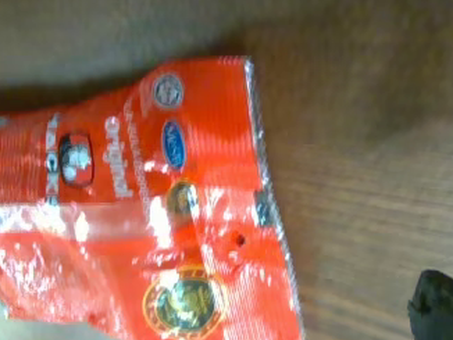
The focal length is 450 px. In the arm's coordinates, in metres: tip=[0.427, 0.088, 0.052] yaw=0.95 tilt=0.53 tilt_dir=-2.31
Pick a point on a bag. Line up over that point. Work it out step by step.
Bag: pixel (113, 183)
Where the gripper would land: (276, 194)
Offset right in the image: about -0.048 m
Offset up in the image: about -0.003 m
Image right, in the arm's axes = (cos(yaw), sin(yaw)) = (cos(0.95), sin(0.95)) = (0.582, 0.813)
Image up, in the arm's axes = (-sin(yaw), cos(yaw)) = (-0.813, 0.582)
Move = offset right * image right + offset up * image up = -0.048 * (0.582, 0.813) + (-0.003) * (-0.813, 0.582) = (-0.025, -0.041) m
New position = tip + move = (0.427, 0.088) + (-0.025, -0.041) = (0.402, 0.047) m
Distance to move = sqrt((-0.025)^2 + (-0.041)^2) = 0.048 m
Lined up to begin with (within 0.02 m)? 0.048 >= 0.02, so no
